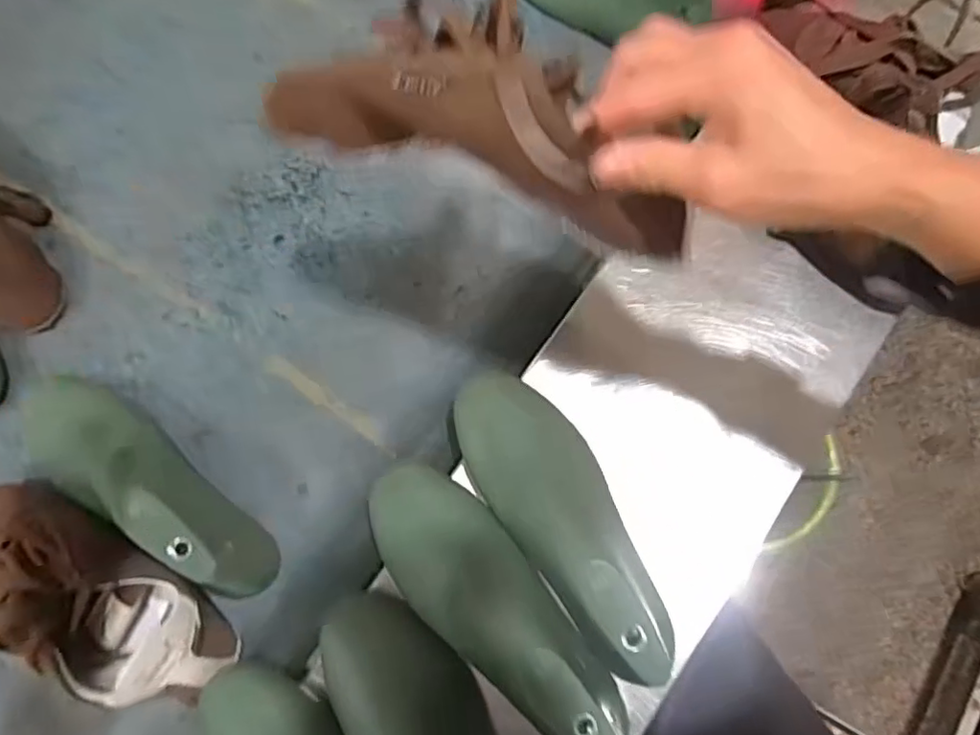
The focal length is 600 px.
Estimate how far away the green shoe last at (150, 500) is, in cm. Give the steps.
Edge pixels: (22, 400), (278, 575)
Physical size: about 25.0 cm
Apparent size = sqrt((278 - 22)^2 + (575 - 400)^2) = 310 px
Distance = focal length * physical size / apparent size = 600 * 25.0 / 310 = 48.4 cm
